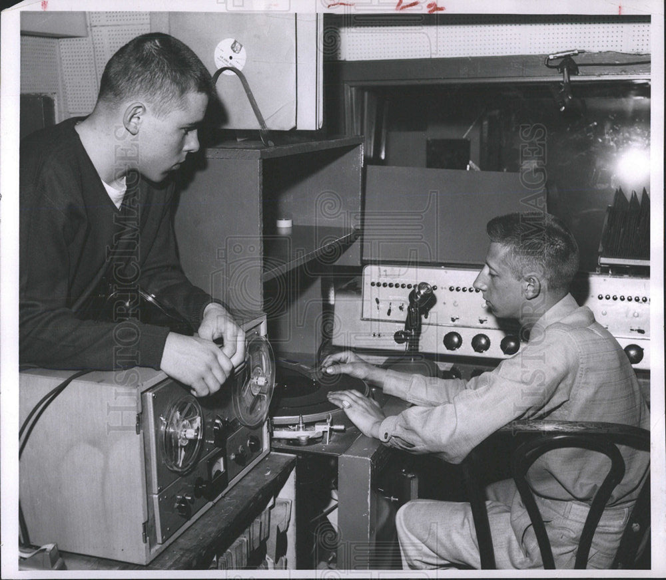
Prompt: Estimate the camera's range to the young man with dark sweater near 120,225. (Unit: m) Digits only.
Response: 1.943

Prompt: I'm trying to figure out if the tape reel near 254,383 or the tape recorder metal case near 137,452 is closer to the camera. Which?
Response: tape recorder metal case

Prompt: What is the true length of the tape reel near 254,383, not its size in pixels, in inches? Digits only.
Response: 7.0

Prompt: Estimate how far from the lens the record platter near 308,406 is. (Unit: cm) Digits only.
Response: 222.6

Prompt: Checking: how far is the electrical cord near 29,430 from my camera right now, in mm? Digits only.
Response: 1687

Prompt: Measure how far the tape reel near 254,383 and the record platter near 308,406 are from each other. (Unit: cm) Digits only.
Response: 28.2

